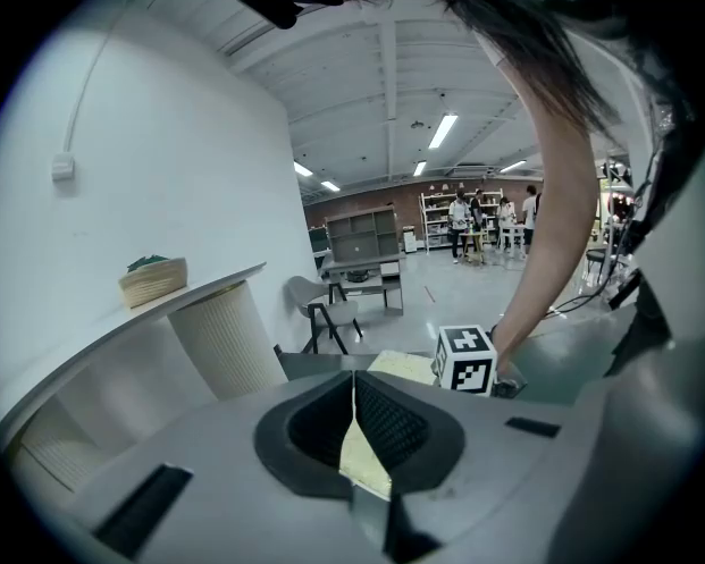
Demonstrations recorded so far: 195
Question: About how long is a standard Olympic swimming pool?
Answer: An Olympic swimming pool is 50 metres long.

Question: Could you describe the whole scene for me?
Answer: A wide fisheye view shows a large indoor space with a white ceiling, strip lights and a pale floor. A gripper fills the foreground, with a person's arm reaching down beside a cube with black and white markers. Further back are a chair, a desk with shelves, and several people standing near tables and shelving.

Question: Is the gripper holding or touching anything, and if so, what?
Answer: Nothing that I can clearly see

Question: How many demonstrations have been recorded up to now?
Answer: 195 demonstrations

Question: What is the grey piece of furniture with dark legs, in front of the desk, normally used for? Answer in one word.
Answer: Sitting

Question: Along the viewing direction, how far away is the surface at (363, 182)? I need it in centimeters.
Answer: 462 centimetres.

